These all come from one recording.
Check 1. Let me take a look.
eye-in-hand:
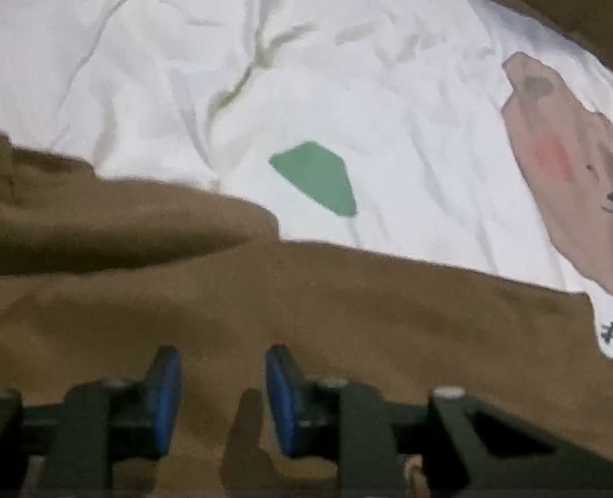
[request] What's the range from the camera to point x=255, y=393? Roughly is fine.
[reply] About 19 cm
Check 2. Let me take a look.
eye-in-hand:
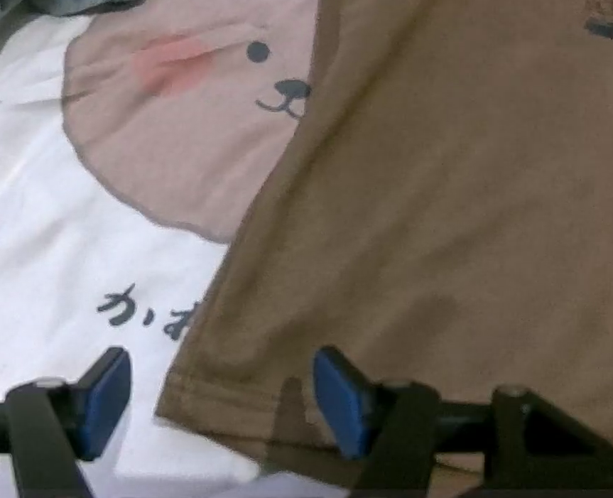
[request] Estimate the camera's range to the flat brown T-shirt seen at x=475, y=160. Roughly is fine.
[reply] About 24 cm
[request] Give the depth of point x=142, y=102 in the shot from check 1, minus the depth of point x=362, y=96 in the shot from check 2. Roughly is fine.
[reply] 5 cm
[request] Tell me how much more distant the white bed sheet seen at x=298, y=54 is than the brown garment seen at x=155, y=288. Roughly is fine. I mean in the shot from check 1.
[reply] About 15 cm
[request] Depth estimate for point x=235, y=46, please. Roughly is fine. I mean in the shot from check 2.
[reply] About 24 cm
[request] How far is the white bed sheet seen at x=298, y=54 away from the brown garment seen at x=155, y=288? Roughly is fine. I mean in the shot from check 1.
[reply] About 21 cm
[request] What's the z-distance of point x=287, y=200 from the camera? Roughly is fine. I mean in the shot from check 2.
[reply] About 22 cm
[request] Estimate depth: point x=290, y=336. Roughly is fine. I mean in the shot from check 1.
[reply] About 20 cm
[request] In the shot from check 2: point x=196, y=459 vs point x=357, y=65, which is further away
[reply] Point x=357, y=65
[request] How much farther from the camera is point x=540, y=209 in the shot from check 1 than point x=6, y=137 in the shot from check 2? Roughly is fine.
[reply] 12 cm
